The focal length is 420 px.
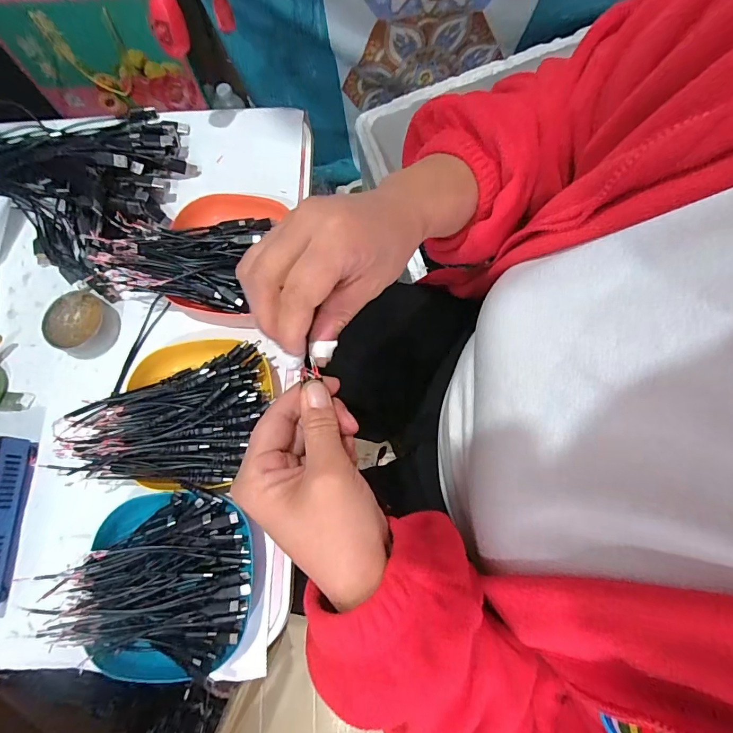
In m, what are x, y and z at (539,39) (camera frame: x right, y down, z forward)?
(0.272, -0.515, 0.658)

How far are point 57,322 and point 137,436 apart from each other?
16.4cm

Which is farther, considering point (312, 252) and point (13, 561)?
point (13, 561)

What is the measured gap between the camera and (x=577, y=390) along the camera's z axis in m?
0.230

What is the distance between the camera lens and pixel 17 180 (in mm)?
459

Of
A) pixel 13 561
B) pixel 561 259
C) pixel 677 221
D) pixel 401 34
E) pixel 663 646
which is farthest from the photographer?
pixel 401 34

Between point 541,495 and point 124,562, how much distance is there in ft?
1.090

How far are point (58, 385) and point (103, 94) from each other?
698mm

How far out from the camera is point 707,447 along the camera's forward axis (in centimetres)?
17.0

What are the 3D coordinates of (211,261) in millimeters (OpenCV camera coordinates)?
(-152, -103, 411)

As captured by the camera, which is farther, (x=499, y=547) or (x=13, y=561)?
(x=13, y=561)

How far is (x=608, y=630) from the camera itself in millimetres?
178

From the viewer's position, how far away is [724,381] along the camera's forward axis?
0.559 feet

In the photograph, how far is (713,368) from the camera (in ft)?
0.573

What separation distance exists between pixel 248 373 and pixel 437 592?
254 mm

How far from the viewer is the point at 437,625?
0.674 feet

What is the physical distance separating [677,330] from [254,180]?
446 mm

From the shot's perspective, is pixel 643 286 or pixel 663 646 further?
pixel 643 286

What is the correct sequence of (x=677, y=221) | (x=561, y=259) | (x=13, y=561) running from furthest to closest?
(x=13, y=561) → (x=561, y=259) → (x=677, y=221)

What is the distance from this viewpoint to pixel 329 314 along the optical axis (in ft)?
0.808

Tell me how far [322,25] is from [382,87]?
16.0 cm

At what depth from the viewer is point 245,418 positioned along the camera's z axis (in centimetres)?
37.0

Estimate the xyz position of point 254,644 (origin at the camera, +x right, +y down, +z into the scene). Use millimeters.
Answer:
(-93, 232, 349)
